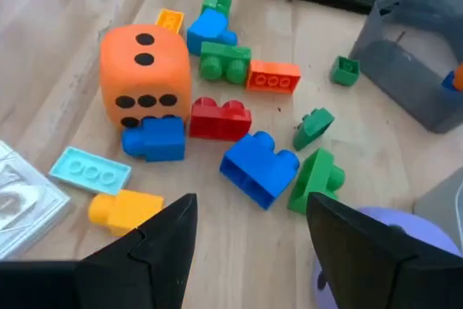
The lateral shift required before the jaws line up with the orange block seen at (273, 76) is 5.0 centimetres to the right.
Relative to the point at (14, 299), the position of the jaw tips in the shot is higher.
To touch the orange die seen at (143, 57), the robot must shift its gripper 8.2 centimetres to the left, 5.1 centimetres up and 16.3 centimetres forward.
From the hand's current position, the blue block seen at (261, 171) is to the right.
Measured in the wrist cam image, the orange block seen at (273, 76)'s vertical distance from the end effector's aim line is 2.6 centimetres up.
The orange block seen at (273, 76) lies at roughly 34.5 centimetres from the camera.
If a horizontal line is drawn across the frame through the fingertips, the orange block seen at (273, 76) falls above it.
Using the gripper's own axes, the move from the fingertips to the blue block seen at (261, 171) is 2.5 centimetres to the right, 5.1 centimetres down and 14.5 centimetres forward.
